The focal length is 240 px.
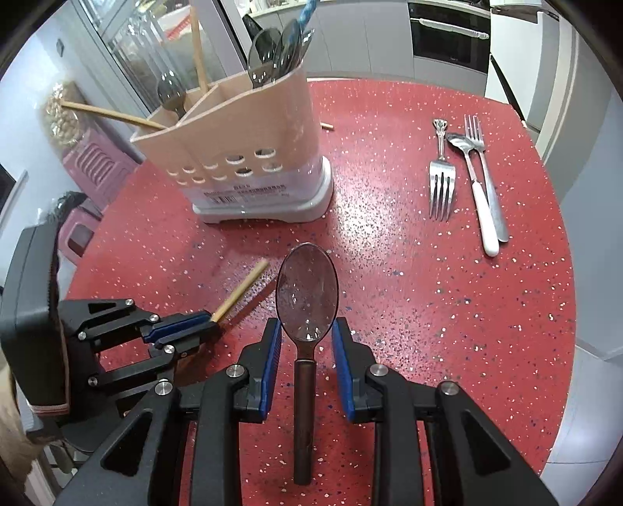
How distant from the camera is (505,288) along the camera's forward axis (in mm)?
144

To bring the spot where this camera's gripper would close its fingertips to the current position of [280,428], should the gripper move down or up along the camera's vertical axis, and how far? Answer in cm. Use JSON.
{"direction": "down", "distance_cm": 8.3}

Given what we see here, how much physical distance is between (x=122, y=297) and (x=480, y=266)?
1.301 ft

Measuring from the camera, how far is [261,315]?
0.624ft

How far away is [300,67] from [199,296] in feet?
0.687

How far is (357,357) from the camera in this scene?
0.294 feet

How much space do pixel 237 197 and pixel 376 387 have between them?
0.184 meters

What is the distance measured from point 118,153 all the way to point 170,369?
1497 millimetres

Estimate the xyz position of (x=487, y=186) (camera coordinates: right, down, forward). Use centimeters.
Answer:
(18.9, -8.3, 18.5)

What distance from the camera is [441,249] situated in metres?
0.175

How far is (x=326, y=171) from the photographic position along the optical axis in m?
0.214

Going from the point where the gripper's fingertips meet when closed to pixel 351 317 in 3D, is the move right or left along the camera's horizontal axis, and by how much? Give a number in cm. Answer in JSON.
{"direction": "right", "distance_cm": 3.3}

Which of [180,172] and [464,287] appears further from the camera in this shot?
[180,172]

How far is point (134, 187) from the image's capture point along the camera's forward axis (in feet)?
1.253

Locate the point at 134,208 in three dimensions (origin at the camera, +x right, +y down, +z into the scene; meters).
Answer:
(-0.304, -0.103, 0.338)

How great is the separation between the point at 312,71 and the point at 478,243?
2183mm

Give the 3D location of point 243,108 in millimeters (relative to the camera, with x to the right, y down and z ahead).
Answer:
(-36, -91, 114)

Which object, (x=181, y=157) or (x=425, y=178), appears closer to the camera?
(x=181, y=157)

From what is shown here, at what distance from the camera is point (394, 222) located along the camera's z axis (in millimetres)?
198

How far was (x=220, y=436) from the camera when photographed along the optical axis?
49mm

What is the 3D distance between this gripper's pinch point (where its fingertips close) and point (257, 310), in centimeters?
7.5

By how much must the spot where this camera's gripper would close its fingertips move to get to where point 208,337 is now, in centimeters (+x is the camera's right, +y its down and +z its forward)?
(-7.5, 1.8, 3.8)

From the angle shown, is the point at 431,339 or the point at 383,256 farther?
the point at 383,256

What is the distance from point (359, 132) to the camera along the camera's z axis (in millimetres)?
267

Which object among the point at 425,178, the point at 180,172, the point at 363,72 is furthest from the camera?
the point at 363,72

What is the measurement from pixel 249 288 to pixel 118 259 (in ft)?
0.833

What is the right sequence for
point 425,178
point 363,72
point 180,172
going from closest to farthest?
1. point 180,172
2. point 425,178
3. point 363,72
